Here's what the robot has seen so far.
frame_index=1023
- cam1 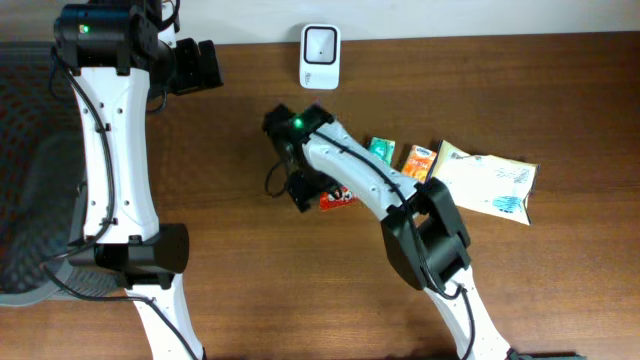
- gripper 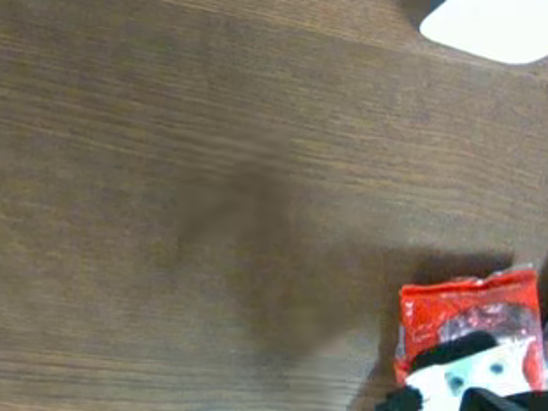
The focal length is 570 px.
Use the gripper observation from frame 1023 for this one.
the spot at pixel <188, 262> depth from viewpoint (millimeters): 387
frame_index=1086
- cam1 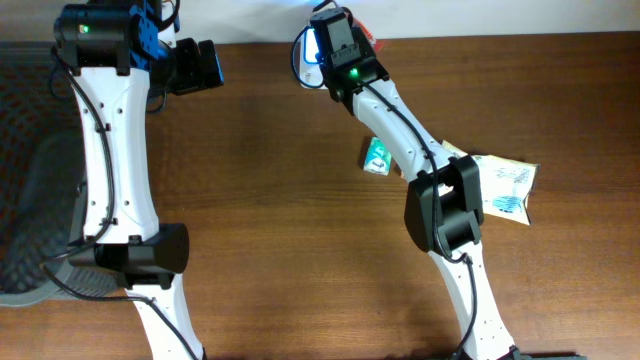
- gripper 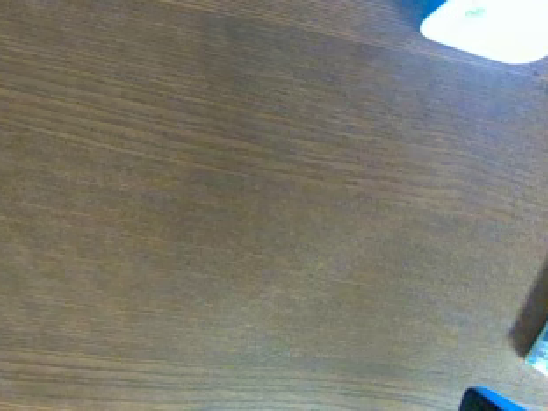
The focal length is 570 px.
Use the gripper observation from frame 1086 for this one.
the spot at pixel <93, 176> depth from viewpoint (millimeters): 370
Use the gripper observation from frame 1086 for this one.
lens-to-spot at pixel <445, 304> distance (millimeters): 435
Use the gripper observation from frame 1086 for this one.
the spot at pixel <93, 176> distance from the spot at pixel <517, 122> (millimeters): 307
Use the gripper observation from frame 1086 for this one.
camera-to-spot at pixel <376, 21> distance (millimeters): 420
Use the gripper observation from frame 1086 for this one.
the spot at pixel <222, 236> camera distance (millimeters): 393
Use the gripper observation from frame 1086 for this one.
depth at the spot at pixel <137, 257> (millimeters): 378
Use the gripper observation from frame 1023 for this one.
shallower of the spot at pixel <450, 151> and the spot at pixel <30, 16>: spot at pixel <30, 16>
